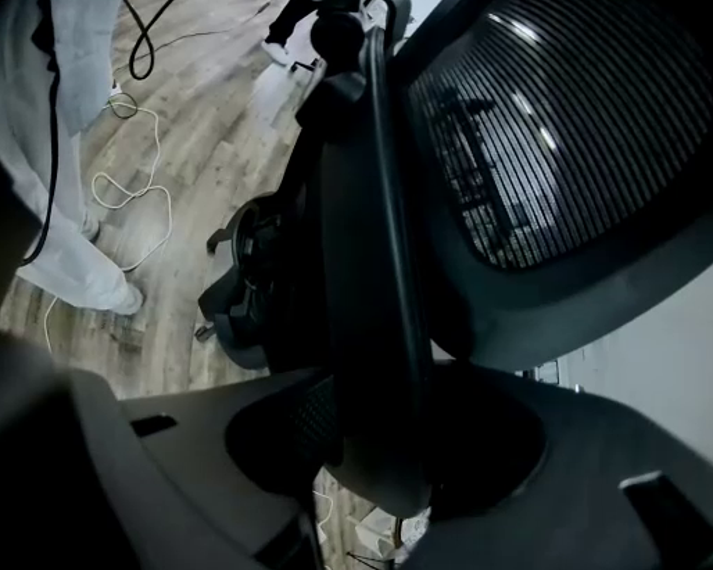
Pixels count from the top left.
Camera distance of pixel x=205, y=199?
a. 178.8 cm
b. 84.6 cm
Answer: b
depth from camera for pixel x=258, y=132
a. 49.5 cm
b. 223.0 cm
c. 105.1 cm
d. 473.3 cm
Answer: c
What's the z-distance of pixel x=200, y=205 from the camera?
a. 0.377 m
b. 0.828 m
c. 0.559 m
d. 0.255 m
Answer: b
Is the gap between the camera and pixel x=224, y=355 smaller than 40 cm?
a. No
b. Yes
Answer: a
